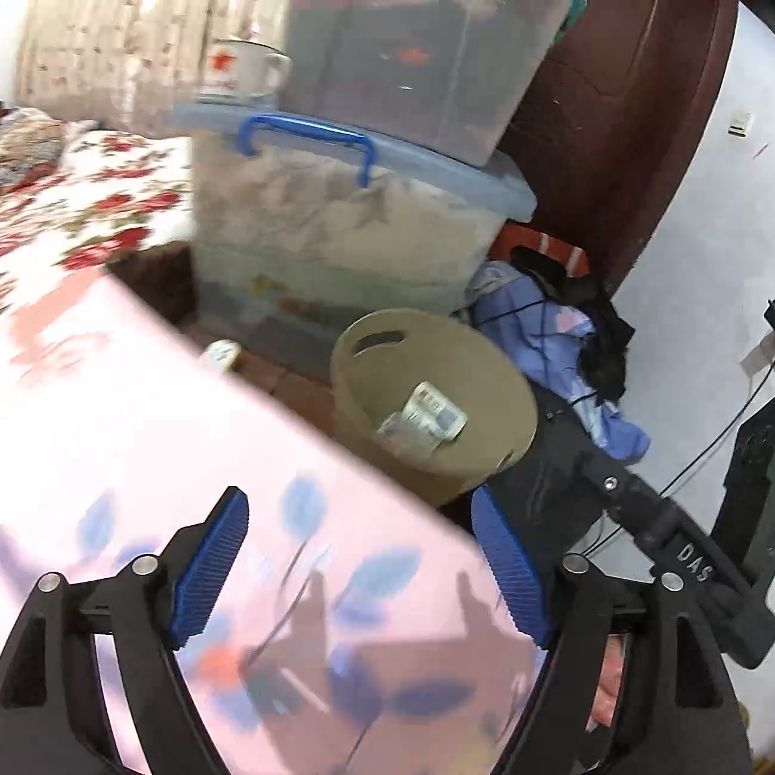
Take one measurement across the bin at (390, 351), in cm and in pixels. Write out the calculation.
True size ≈ 20.2 cm
Opposite edges: (338, 341), (517, 460)
Apparent size = √((517 - 338)² + (460 - 341)²) = 215 px
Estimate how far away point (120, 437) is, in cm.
21.2
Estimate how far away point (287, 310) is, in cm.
49.6
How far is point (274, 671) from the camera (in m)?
0.148
